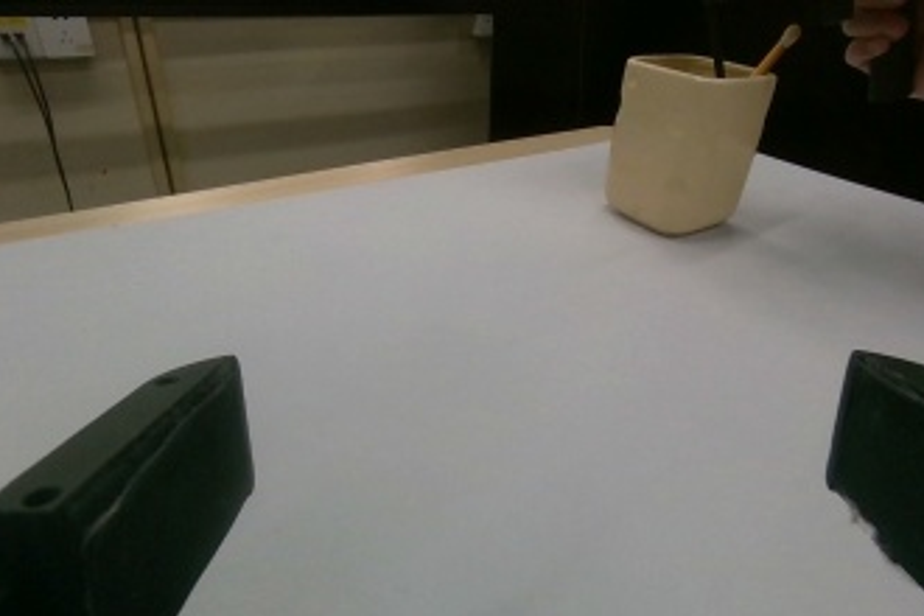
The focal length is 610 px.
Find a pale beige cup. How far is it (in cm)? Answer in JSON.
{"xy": [690, 119], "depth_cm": 39.2}
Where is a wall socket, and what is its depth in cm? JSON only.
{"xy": [57, 35], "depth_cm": 114.8}
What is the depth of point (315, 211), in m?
0.439
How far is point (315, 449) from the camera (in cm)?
24.1
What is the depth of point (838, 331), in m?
0.347
